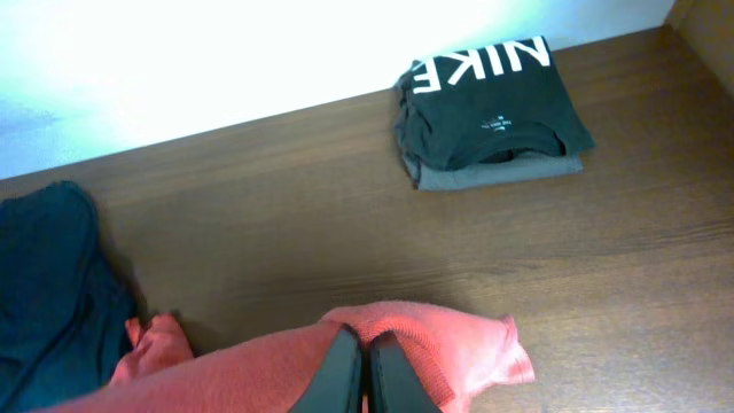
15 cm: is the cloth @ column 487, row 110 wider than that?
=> Yes.
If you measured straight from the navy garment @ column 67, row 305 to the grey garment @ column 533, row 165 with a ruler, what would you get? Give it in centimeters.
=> 81.8
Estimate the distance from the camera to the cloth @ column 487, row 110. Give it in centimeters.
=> 59.8
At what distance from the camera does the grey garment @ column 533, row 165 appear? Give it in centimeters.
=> 58.1
